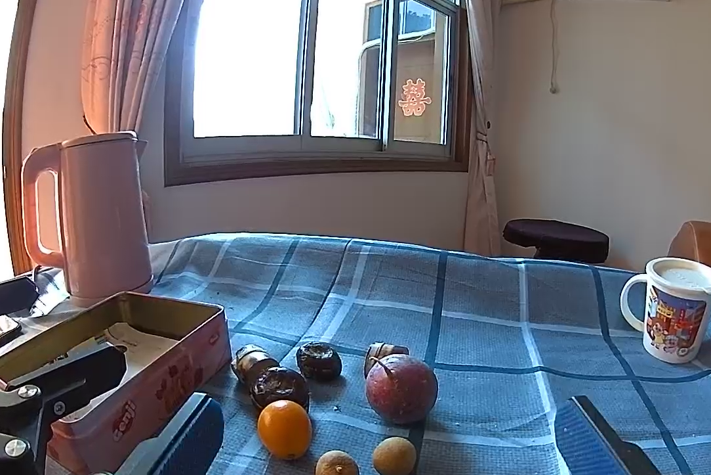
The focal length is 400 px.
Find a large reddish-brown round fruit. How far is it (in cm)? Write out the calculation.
Location: (399, 384)
Opposite edges: (365, 389), (437, 389)
Apparent size = 437 − 365 = 72 px
Real size ≈ 5.0 cm
Distance = focal length × real size ÷ apparent size = 400 × 5.0 ÷ 72 = 27.8 cm
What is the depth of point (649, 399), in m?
0.300
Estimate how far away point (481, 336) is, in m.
0.420
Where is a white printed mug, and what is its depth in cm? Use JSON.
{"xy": [683, 289], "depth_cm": 32.7}
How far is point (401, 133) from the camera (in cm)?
212.1
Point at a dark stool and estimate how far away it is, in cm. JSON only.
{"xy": [555, 239], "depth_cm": 194.8}
